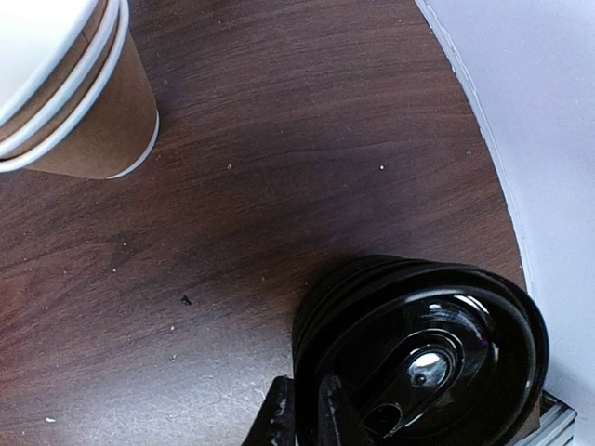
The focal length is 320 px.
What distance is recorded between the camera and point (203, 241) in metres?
0.17

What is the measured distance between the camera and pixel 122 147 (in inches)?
5.01

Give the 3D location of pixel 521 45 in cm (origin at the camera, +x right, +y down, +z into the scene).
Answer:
(17.6, -14.0, 18.3)

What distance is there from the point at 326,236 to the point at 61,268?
16.5 cm

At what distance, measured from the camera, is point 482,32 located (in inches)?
8.40

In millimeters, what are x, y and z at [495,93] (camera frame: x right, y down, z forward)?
(174, -115, 232)

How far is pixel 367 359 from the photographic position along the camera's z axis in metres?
0.10

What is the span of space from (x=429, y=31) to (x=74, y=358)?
341 mm

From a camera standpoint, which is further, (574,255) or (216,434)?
(574,255)

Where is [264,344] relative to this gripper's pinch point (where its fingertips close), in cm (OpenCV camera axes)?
(-2.3, 1.6, 7.7)

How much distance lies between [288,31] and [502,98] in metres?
0.19

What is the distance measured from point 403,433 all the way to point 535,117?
0.25m

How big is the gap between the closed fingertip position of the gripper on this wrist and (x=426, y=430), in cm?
5.6

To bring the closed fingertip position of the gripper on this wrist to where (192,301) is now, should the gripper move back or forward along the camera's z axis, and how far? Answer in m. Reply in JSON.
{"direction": "forward", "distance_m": 0.073}

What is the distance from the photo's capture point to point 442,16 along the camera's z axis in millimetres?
248

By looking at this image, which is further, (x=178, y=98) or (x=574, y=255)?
(x=574, y=255)

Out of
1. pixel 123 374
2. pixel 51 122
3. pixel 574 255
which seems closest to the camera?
pixel 51 122

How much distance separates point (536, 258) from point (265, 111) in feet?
0.87

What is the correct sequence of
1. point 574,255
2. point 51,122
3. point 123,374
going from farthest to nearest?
point 574,255, point 123,374, point 51,122

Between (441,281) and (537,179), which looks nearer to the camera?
(441,281)

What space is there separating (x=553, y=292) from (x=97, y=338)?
1.188ft

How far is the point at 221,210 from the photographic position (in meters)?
0.17

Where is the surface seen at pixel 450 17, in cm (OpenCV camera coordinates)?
(14.5, -19.8, 24.0)

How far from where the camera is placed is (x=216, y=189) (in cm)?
17.1

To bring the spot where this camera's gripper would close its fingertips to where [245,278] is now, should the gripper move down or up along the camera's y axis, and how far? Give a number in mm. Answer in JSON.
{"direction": "up", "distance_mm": 23}

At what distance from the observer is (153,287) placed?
16.2 cm

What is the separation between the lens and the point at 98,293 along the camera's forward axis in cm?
15.7
